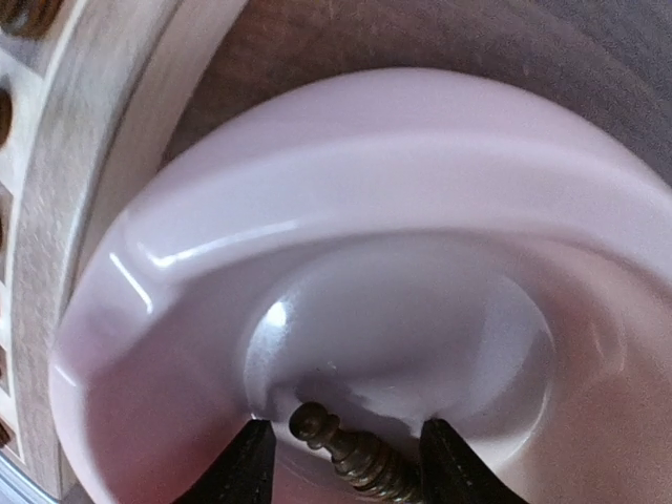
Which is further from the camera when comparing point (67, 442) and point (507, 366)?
point (507, 366)

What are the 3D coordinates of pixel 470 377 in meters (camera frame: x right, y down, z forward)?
(0.033, 0.032, 0.082)

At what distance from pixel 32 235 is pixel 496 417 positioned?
0.13 metres

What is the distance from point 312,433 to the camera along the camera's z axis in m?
0.08

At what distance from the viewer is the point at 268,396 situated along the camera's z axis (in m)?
0.09

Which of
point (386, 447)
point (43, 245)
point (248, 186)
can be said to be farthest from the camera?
point (386, 447)

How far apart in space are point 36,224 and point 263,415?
78 millimetres

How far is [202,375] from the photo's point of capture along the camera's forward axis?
2.85 inches

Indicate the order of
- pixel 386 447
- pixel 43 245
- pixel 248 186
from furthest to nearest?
pixel 386 447, pixel 43 245, pixel 248 186

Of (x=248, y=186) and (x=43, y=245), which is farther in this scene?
(x=43, y=245)

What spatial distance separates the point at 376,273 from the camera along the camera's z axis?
0.08 meters

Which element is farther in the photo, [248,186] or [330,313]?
[330,313]

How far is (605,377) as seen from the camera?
69 millimetres

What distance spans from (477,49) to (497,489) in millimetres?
92

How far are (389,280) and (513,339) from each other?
3.6 cm

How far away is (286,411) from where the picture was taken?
8.8 cm

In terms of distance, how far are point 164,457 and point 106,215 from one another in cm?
5.7

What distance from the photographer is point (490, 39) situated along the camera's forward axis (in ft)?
0.21

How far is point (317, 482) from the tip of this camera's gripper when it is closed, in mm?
20

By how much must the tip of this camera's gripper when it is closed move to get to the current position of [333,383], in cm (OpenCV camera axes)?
(-0.4, -2.1, -0.7)

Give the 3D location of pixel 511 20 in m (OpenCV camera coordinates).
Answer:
(0.038, -0.051, 0.062)

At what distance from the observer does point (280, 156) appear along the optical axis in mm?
38

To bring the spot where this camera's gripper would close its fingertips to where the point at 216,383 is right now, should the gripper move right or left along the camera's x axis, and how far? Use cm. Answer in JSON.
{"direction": "left", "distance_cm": 3.1}

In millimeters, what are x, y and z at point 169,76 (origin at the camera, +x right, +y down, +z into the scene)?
(-35, -36, 61)

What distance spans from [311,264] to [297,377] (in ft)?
0.10

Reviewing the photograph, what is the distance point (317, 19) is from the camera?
0.220 ft

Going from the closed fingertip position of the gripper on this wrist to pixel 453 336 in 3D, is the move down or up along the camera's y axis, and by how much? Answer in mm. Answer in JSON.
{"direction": "up", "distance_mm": 34}
